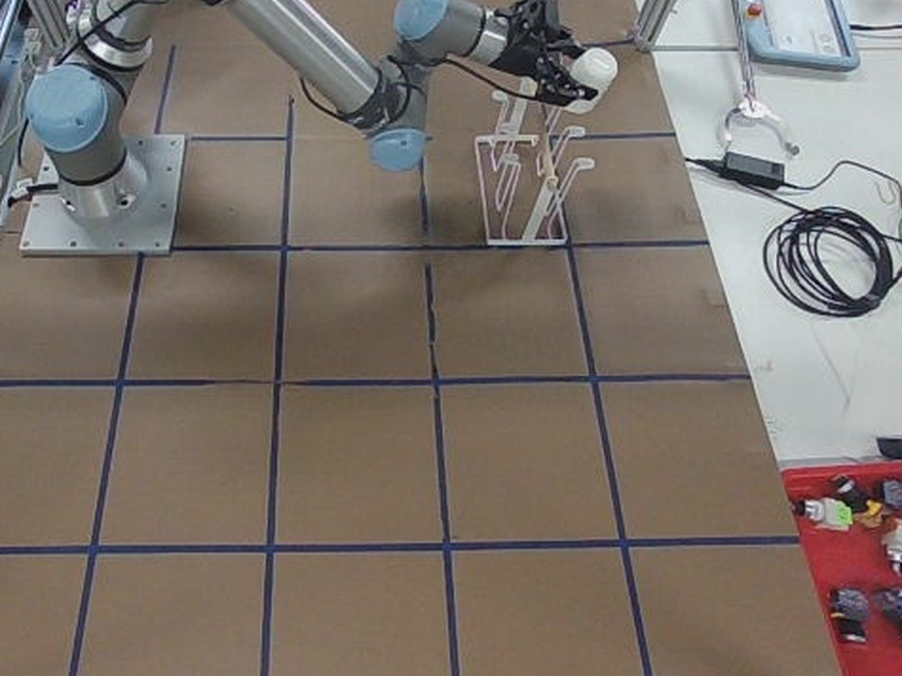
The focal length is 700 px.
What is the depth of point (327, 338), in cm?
109.8
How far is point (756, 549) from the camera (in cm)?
93.5
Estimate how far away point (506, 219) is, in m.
1.181
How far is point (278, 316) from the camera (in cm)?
111.8
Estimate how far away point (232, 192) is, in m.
1.241
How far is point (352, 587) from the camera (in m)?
0.918
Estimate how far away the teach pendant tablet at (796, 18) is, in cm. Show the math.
Edge pixels: (743, 14), (849, 23)
True size ≈ 23.2 cm
Size in the image = √((849 - 743)² + (23 - 14)²) = 106 px
Depth = focal length · true size / size in the image = 700 · 23.2 / 106 = 153.2 cm
